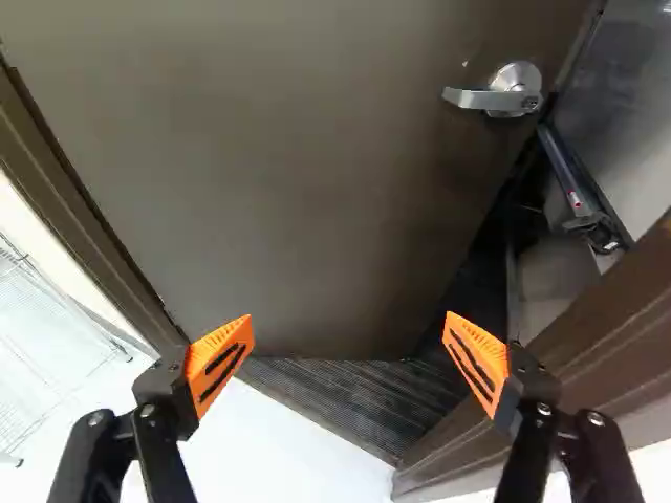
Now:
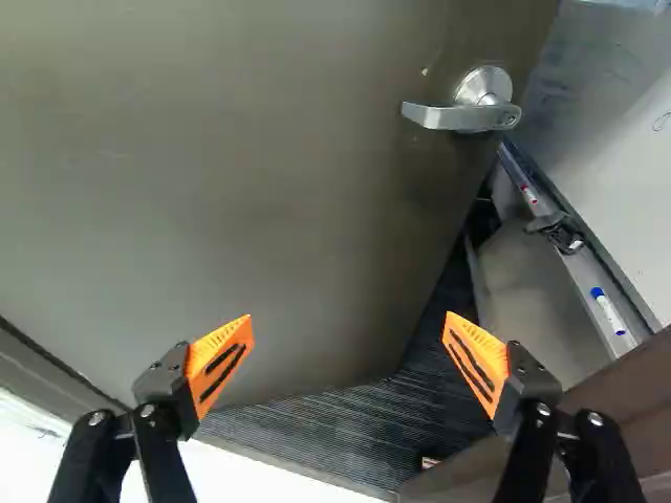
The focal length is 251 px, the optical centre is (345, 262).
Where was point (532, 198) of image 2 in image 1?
[576, 201]
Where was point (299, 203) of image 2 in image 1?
[349, 168]
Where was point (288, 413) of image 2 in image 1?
[313, 371]
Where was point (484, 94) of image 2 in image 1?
[515, 84]
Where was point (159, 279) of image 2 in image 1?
[234, 221]
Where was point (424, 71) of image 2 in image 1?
[464, 63]
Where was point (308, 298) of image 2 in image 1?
[344, 257]
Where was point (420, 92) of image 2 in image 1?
[460, 80]
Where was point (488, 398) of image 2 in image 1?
on the gripper
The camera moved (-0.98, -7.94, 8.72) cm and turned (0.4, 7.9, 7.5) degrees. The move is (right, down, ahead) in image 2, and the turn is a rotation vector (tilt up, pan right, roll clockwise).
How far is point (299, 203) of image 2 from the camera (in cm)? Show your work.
In image 1: (349, 168)
Lens distortion: small
Corrected for the turn = (349, 168) rotated by (-0.4, -7.9, -7.5) degrees = (302, 172)
Shift in y = 172 − 203 = -31 px
Pixels from centre = 172 − 262 = -90 px
Depth = (focal length × move down − pixels from centre × move ahead) / shift = (251 × (-7.94) − (-90) × 8.72) / (-31) = (-1992.94 − (-784.8)) / (-31) = -1208.14 / (-31) = 39.0 cm
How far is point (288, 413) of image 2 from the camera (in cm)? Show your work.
In image 1: (313, 371)
Lens distortion: small
Corrected for the turn = (313, 371) rotated by (-0.4, -7.9, -7.5) degrees = (292, 381)
Shift in y = 381 − 413 = -32 px
Pixels from centre = 381 − 262 = 119 px
Depth = (focal length × move down − pixels from centre × move ahead) / shift = (251 × (-7.94) − 119 × 8.72) / (-32) = (-1992.94 − 1037.68) / (-32) = -3030.62 / (-32) = 94.7 cm
